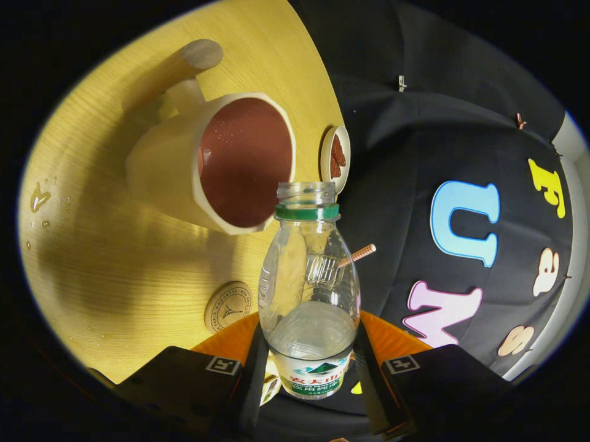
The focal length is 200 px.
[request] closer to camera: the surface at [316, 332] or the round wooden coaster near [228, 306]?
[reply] The surface at [316, 332] is closer.
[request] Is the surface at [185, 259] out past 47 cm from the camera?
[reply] no
